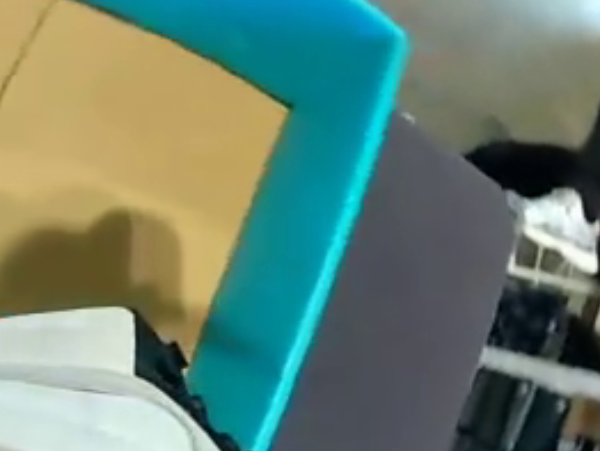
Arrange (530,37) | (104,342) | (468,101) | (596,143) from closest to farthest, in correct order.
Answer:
1. (104,342)
2. (596,143)
3. (468,101)
4. (530,37)

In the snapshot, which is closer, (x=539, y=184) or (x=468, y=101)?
(x=539, y=184)

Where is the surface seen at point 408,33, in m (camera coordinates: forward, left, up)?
(1.538, -0.380, 0.665)

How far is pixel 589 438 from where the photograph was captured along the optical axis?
97.1cm

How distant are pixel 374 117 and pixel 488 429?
1271mm

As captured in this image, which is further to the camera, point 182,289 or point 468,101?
point 468,101

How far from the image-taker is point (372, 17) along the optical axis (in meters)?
0.270

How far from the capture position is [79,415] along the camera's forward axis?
0.229 ft

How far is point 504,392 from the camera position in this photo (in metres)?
1.262

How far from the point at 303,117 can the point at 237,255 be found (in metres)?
0.114

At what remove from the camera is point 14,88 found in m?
0.293

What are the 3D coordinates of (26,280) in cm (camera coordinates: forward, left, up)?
(29.3, 18.8, -3.3)

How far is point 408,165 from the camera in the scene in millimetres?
462

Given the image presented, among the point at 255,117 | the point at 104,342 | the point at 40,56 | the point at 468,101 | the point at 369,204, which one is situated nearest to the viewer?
the point at 104,342

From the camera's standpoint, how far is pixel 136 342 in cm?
11.9

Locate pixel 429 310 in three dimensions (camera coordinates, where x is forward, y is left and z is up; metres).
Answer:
(0.471, -0.132, -0.082)

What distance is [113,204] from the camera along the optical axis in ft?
1.069

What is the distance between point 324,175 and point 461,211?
0.256 metres

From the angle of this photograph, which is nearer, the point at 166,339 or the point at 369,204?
the point at 166,339

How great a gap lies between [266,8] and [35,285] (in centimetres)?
24.2

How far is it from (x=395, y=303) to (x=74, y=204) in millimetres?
297

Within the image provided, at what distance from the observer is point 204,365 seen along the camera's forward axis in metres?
0.323

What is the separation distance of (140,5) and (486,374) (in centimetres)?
138.7
